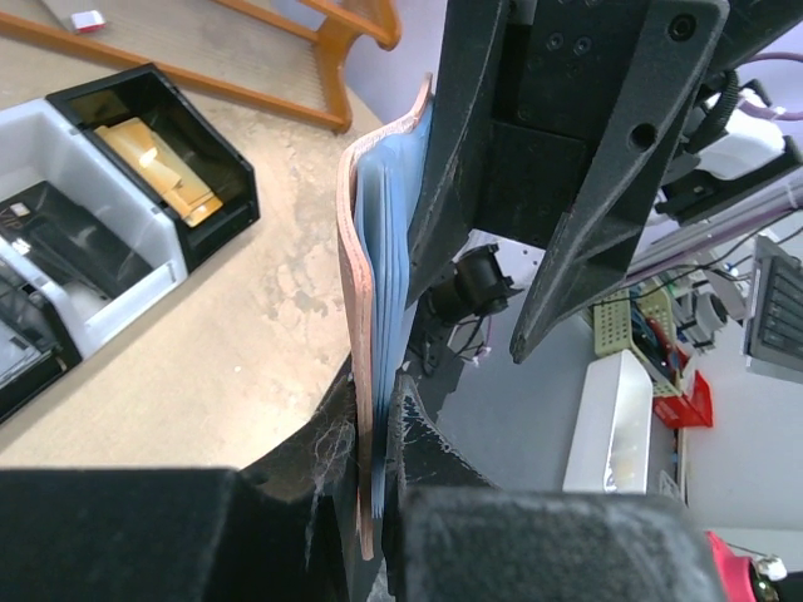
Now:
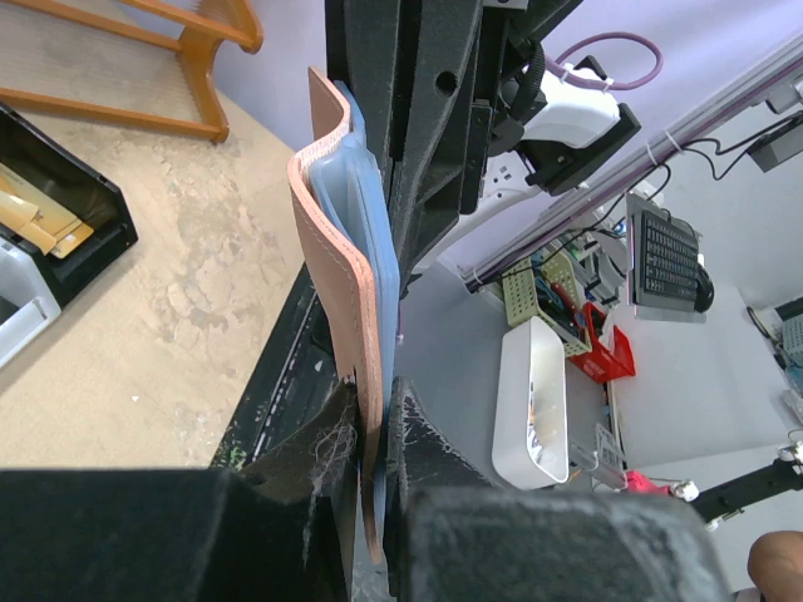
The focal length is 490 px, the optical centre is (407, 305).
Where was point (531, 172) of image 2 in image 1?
[661, 200]
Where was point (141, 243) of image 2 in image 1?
[261, 222]
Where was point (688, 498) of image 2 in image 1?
[773, 574]
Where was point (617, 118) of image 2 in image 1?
[780, 152]
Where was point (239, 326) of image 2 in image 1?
[336, 314]
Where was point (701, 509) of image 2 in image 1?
[788, 590]
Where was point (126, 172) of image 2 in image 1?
[254, 152]
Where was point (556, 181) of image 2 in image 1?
[689, 212]
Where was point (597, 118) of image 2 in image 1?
[758, 150]
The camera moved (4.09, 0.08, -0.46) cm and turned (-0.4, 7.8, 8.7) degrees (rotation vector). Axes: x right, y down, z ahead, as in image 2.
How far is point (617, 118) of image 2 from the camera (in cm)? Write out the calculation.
Same point in image 1: (780, 152)
Lens distortion: small
Corrected for the turn = (780, 152) rotated by (0.4, -7.8, -8.7) degrees = (660, 116)
Disparity in x = 660 − 617 = 43 px
Pixels from centre = 660 − 407 = 253 px
Depth = (focal length × move right − pixels from centre × move ahead) ÷ disparity = (490 × 4.09 − 253 × (-0.46)) ÷ 43 = (2004.1 − (-116.38)) ÷ 43 = 2120.48 ÷ 43 = 49.3 cm
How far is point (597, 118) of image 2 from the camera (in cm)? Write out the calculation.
Same point in image 1: (758, 150)
Lens distortion: small
Corrected for the turn = (758, 150) rotated by (0.4, -7.8, -8.7) degrees = (642, 116)
Disparity in x = 642 − 597 = 45 px
Pixels from centre = 642 − 407 = 235 px
Depth = (focal length × move right − pixels from centre × move ahead) ÷ disparity = (490 × 4.09 − 235 × (-0.46)) ÷ 45 = (2004.1 − (-108.1)) ÷ 45 = 2112.2 ÷ 45 = 46.9 cm
